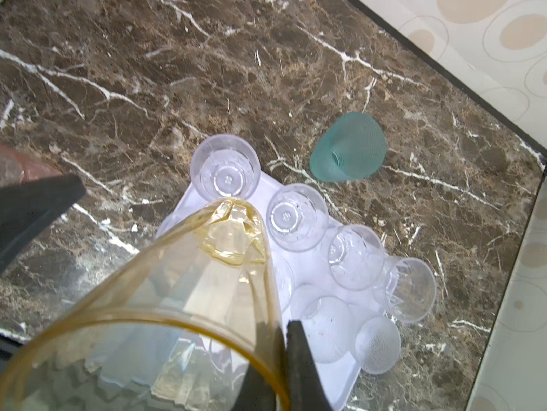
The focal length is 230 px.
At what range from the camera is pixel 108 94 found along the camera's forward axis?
352mm

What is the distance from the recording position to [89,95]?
348 mm

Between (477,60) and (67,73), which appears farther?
(477,60)

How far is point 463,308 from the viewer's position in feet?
1.42

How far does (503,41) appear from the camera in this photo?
1.284 ft

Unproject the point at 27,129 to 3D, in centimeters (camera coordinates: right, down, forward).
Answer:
(-34.4, -10.0, 33.4)

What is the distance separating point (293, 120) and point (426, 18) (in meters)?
0.32

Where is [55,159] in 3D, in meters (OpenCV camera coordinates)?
(-0.309, -0.061, 0.338)

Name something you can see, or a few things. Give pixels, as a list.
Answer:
- amber glass (167, 302)

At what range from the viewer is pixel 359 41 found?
0.42 metres

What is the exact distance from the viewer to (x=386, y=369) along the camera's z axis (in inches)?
12.38

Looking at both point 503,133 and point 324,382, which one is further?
point 503,133

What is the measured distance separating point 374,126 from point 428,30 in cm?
32.0

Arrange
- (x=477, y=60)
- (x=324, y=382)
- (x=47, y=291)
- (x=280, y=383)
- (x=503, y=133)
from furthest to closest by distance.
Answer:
(x=503, y=133) > (x=477, y=60) > (x=324, y=382) > (x=47, y=291) > (x=280, y=383)

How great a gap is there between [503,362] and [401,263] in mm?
397

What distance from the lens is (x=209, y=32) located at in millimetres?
380

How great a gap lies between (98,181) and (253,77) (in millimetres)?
281

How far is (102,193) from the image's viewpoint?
345 mm
